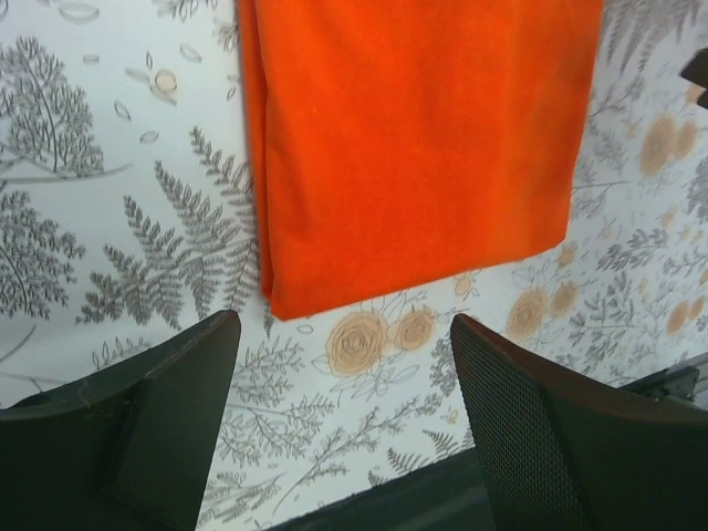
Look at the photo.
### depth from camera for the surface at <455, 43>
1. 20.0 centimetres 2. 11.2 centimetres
1

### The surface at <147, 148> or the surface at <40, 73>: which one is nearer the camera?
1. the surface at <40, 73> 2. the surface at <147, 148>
1

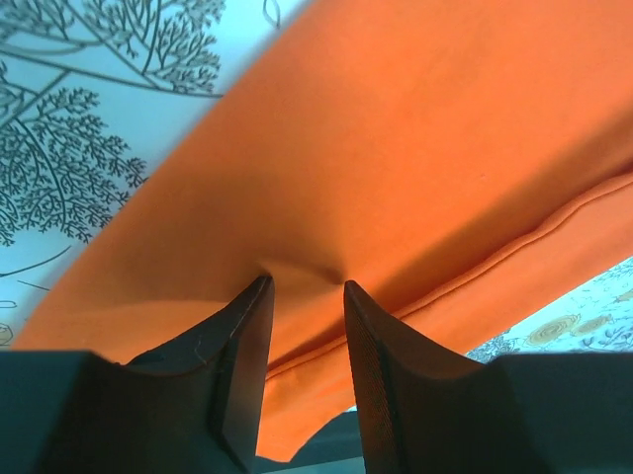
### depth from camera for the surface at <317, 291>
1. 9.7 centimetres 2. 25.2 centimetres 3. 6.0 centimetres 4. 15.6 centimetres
4

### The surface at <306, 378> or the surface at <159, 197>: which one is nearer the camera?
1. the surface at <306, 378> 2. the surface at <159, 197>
2

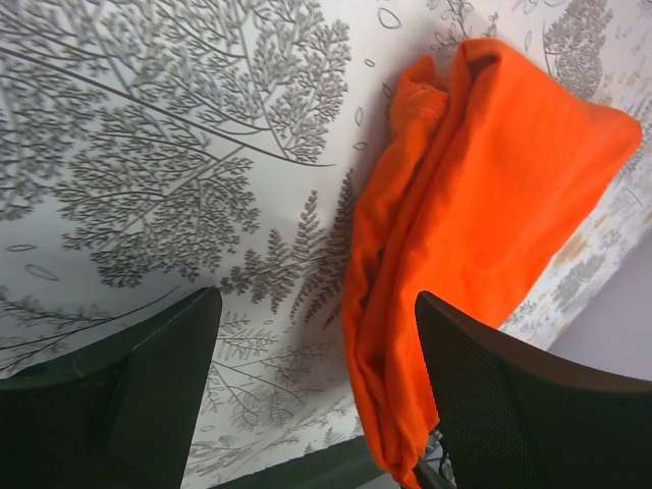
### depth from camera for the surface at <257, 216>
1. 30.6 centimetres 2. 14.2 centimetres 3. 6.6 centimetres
2

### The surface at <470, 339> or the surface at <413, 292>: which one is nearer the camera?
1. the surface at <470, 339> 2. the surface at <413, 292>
1

